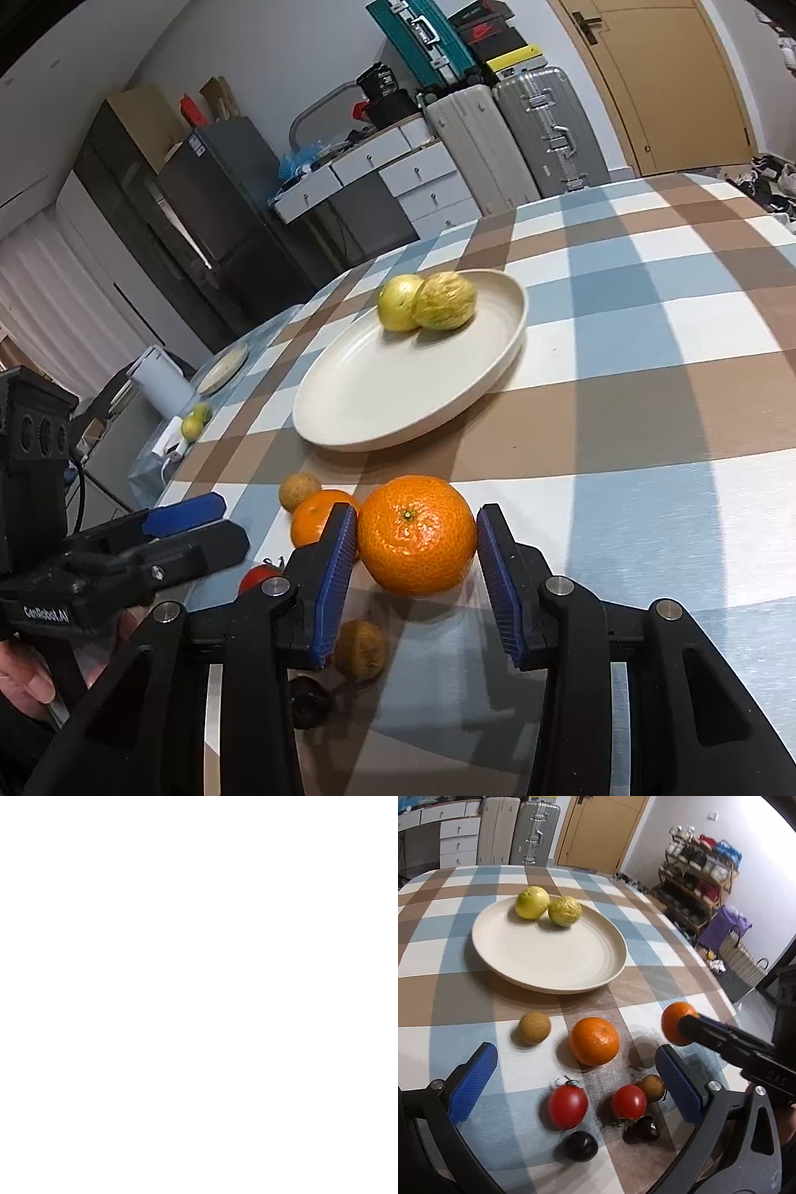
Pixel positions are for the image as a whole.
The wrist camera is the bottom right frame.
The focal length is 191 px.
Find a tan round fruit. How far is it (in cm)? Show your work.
Location: (535, 1032)
Edge pixels: (519, 1021), (547, 1035)
Span in pixels = √((547 − 519)² + (1035 − 1021)²) = 31 px
True span ≈ 2.9 cm
Depth = focal length × true span ÷ span in pixels = 191 × 2.9 ÷ 31 = 17.9 cm
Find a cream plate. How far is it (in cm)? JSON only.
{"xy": [550, 956], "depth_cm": 26.2}
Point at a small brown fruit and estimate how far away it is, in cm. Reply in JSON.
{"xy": [652, 1087], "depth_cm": 15.6}
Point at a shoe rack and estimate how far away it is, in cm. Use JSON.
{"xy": [698, 880], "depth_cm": 131.7}
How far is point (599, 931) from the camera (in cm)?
32.5
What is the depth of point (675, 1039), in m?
0.17
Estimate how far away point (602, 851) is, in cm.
229.5
